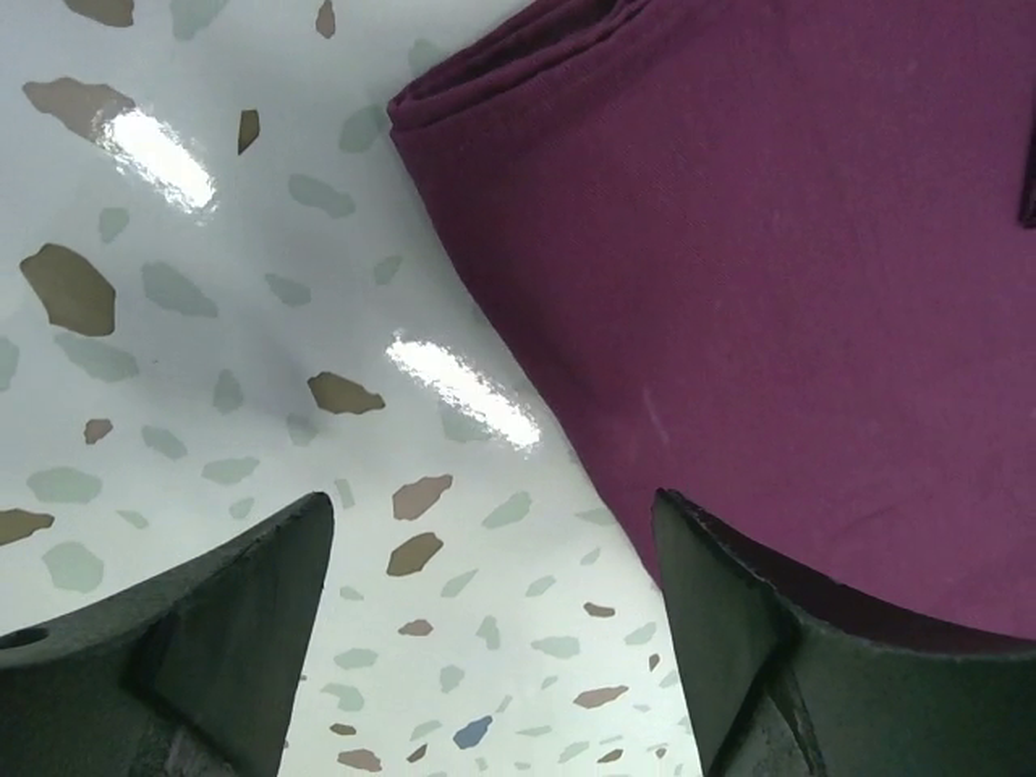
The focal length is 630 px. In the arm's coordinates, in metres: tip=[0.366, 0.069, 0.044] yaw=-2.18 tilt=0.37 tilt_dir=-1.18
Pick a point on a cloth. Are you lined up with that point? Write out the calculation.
Cloth: at (729, 219)
Spot straight below the gripper: (474, 425)
Gap right in the image ≈ 0.066 m
Gap up in the image ≈ 0.054 m
Image right, in the arm's axes = (cos(yaw), sin(yaw)) = (cos(-2.18), sin(-2.18)) = (-0.572, -0.820)
Image up, in the arm's axes = (-sin(yaw), cos(yaw)) = (0.820, -0.572)
Move = gap right · image right + gap up · image up = 0.066 · (-0.572, -0.820) + 0.054 · (0.820, -0.572) = (0.007, -0.085) m
New position = tip + move = (0.366, 0.069) + (0.007, -0.085) = (0.373, -0.016) m
Length of the move = √(0.007² + (-0.085)²) = 0.085 m
Lined up (within 0.02 m)? 0.085 ≥ 0.02, so no
